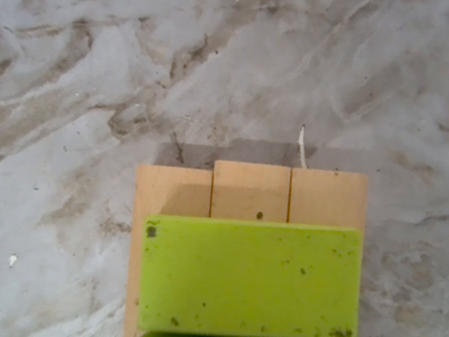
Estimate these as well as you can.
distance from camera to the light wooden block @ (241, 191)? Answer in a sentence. I'd estimate 10 cm.
